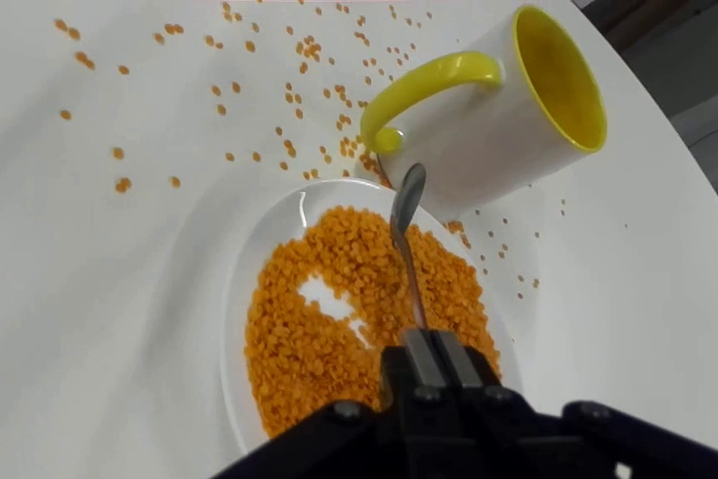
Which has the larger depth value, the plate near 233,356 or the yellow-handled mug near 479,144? the yellow-handled mug
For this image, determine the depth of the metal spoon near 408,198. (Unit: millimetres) 247 millimetres
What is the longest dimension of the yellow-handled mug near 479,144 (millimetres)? 124 millimetres
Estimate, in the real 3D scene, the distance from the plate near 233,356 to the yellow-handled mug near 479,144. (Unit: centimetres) 16.5 centimetres
